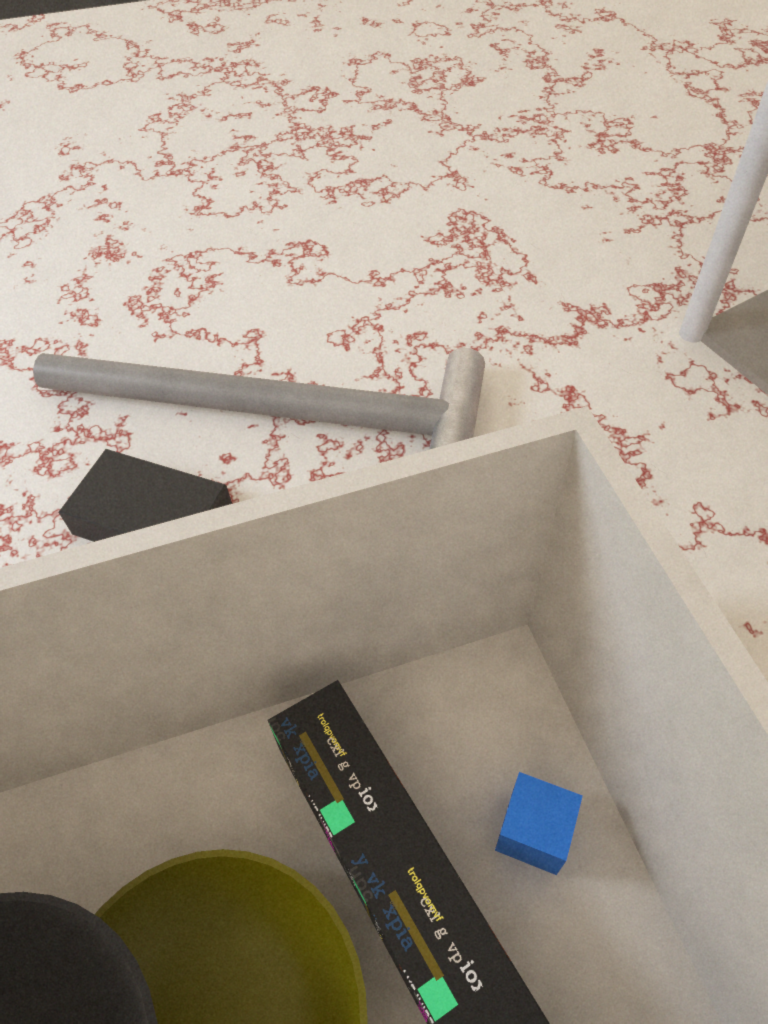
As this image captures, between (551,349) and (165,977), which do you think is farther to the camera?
(551,349)

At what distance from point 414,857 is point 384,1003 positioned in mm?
69

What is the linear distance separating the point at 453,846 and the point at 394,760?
0.166ft

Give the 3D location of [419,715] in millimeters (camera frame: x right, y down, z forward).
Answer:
(19, 108, 426)

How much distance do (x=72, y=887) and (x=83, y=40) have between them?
891 millimetres

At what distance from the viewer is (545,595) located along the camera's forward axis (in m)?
0.411

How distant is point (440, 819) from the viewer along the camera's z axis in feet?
1.295

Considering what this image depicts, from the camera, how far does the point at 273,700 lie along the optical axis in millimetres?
427

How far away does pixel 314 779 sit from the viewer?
0.363 meters

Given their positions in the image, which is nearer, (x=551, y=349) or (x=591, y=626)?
(x=591, y=626)

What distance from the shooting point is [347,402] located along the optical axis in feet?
1.740

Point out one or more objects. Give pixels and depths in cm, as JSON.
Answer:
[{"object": "block", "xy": [539, 823], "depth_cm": 36.3}]

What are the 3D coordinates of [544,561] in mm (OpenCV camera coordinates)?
(80, 25, 398)

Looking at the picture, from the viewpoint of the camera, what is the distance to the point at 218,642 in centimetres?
36.1

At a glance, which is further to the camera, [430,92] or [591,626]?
[430,92]

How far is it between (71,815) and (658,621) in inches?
11.81

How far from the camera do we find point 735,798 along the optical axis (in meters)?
0.276

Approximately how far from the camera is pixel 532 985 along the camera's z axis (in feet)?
1.157
